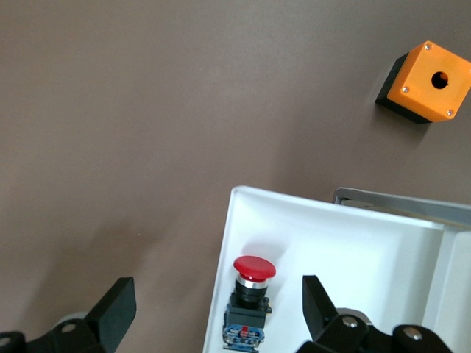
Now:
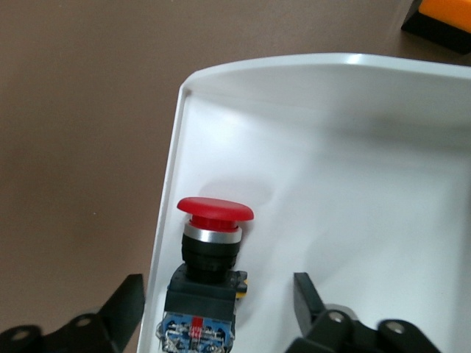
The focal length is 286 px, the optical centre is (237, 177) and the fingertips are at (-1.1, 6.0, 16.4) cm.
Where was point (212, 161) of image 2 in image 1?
[248, 233]
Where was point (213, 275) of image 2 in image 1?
[252, 303]
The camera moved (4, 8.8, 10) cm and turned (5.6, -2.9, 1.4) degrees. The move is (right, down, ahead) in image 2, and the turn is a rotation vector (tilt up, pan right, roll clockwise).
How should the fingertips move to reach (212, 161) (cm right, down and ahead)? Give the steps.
Match in image 1: (248, 233)
Lens distortion: small
Without the rotation = (248, 233) rotated by (-5.6, 2.9, -1.4) degrees = (265, 262)
Disparity in y = 262 - 161 = 101 px
Pixels from centre = 262 - 177 = 85 px
Depth = (focal length * move down - pixels from centre * move ahead) / disparity = (286 * 8.8 - 85 * 10) / 101 = (2516.8 - 850) / 101 = 1666.8 / 101 = 16.5 cm
Right of the camera = (x - centre x) * depth / focal length = (212 - 237) * 16.5 / 286 = -1.4 cm
Down from the camera = (y - centre y) * depth / focal length = (161 - 177) * 16.5 / 286 = -0.9 cm
From the fingertips = (right, down, depth) - fingertips = (-1.4, -0.9, 16.5) - (-1.1, 6.0, 16.4) = (-0.3, -6.9, 0.1) cm
Is that point where the fingertips would close? no
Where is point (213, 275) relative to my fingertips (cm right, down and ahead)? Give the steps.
Match in image 1: (252, 303)
Lens distortion: small
Without the rotation = (252, 303) rotated by (-5.6, 2.9, -1.4) degrees = (271, 338)
Disparity in y = 338 - 275 = 63 px
Pixels from centre = 338 - 177 = 161 px
Depth = (focal length * move down - pixels from centre * move ahead) / disparity = (286 * 8.8 - 161 * 10) / 63 = (2516.8 - 1610) / 63 = 906.8 / 63 = 14.4 cm
Right of the camera = (x - centre x) * depth / focal length = (213 - 237) * 14.4 / 286 = -1.2 cm
Down from the camera = (y - centre y) * depth / focal length = (275 - 177) * 14.4 / 286 = 4.9 cm
From the fingertips = (right, down, depth) - fingertips = (-1.2, 4.9, 14.4) - (-1.1, 6.0, 16.4) = (-0.1, -1.1, -2.0) cm
Is that point where the fingertips would close? maybe
